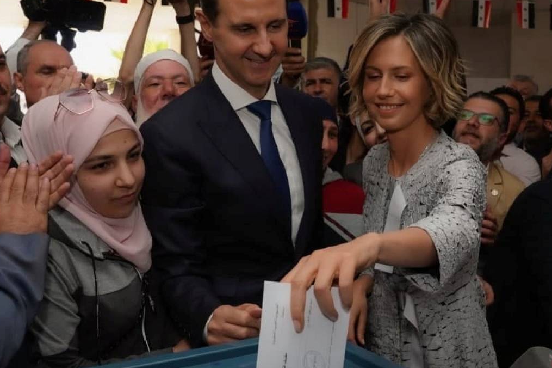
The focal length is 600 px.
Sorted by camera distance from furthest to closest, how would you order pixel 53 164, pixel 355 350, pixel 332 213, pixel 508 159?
pixel 508 159 → pixel 332 213 → pixel 53 164 → pixel 355 350

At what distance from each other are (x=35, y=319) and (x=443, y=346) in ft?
2.98

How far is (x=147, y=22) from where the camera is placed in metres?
3.05

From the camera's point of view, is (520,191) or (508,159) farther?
(508,159)

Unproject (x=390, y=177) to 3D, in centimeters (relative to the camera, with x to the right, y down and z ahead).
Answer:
(29, -2, 149)

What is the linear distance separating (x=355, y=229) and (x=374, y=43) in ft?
2.50

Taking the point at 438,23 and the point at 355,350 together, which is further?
the point at 438,23

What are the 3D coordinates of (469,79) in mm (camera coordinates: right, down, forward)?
(2523, -1368, 7760)

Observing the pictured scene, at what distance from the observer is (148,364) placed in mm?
938

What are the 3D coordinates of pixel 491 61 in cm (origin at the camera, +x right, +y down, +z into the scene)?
(426, -242, 1170)

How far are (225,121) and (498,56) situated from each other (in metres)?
11.4

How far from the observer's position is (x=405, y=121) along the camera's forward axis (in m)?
1.39

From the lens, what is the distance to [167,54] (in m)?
2.72

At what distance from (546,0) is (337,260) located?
9.83 meters

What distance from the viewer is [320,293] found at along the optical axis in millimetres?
793

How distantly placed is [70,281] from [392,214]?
75 centimetres

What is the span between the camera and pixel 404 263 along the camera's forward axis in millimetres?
1053

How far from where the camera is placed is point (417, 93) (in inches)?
54.8

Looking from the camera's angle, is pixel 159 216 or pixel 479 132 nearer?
pixel 159 216

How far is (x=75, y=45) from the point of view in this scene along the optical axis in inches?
150

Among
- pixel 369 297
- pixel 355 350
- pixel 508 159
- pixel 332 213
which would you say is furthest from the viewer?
pixel 508 159

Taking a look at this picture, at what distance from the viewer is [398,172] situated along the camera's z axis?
1.49m

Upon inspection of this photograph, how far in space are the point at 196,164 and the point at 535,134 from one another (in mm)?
4421
